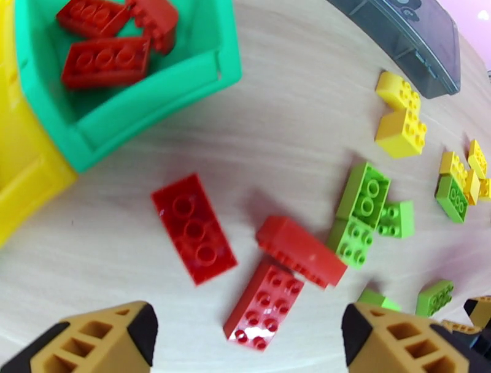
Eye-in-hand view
Q: To protect a centred gripper from the yellow bin at pixel x=36, y=172, on which side should a bumper pad go, right or left?
A: Left.
Q: For someone behind the camera facing the same way, is the yellow bin at pixel x=36, y=172 on their right-hand side?
A: No.
